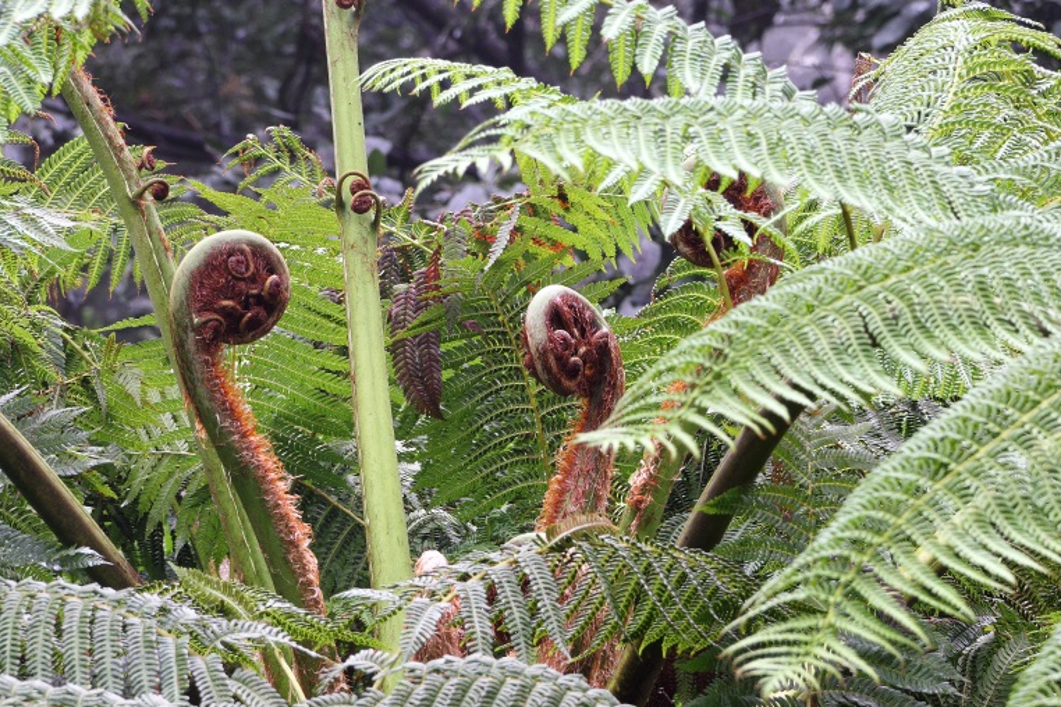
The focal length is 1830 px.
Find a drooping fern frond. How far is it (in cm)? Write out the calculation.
Position in the image: (730, 152)
Edges: (425, 164), (980, 181)
Size in the image = √((980 − 425)² + (181 − 164)²) = 555 px
Actual size ≈ 43.8 cm
Depth = focal length × actual size ÷ size in the image = 1830 × 43.8 ÷ 555 = 144.4 cm
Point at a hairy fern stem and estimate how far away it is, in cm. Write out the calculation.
Position in the image: (199, 331)
Edges: (208, 237), (288, 599)
Size in the image = √((288 − 208)² + (599 − 237)²) = 371 px
Actual size ≈ 34.3 cm
Depth = focal length × actual size ÷ size in the image = 1830 × 34.3 ÷ 371 = 169.2 cm
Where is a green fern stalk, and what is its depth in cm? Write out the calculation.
Position in the image: (159, 290)
Edges: (84, 73), (263, 586)
Size in the image = √((263 − 84)² + (586 − 73)²) = 543 px
Actual size ≈ 52.8 cm
Depth = focal length × actual size ÷ size in the image = 1830 × 52.8 ÷ 543 = 177.9 cm
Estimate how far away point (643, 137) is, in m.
1.419
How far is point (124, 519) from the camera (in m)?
2.211
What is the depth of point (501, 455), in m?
1.952
